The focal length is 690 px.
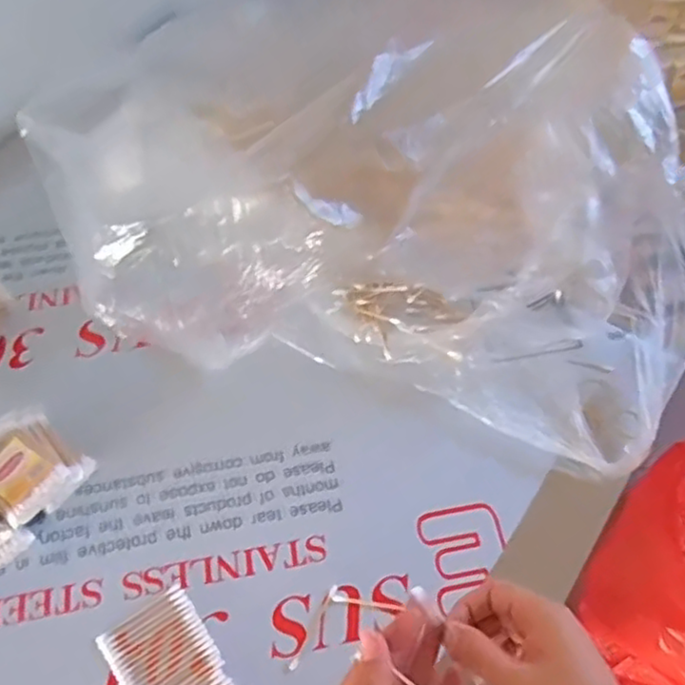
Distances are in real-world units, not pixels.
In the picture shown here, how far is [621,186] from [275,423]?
0.404m

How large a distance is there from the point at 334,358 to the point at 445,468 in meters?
0.149

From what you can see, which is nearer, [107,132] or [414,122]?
[107,132]

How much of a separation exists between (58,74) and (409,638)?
0.782m

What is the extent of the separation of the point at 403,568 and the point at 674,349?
1.041 feet

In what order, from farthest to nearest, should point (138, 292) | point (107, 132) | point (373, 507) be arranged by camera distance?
1. point (107, 132)
2. point (373, 507)
3. point (138, 292)

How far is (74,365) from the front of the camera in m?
0.659

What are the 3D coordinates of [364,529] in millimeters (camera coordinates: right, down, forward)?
(19, 158, 569)

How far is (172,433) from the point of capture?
61.6 cm

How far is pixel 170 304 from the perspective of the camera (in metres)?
0.532

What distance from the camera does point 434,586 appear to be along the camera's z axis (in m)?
0.540

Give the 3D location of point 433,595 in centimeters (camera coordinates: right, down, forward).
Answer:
(7.3, 20.4, 53.5)

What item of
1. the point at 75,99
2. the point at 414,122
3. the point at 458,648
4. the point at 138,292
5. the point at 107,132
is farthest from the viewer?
the point at 75,99

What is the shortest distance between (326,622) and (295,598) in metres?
0.031

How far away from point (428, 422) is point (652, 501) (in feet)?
1.057

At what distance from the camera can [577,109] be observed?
59.1 cm

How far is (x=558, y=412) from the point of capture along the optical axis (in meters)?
0.623

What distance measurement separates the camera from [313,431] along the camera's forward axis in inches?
24.19

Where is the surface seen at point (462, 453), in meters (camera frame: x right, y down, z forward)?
(0.108, 0.100, 0.604)

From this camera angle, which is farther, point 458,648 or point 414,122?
point 414,122

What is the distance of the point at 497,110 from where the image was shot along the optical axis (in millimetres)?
606

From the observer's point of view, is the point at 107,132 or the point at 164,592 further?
the point at 107,132

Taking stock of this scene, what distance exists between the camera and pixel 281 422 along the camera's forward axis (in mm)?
619
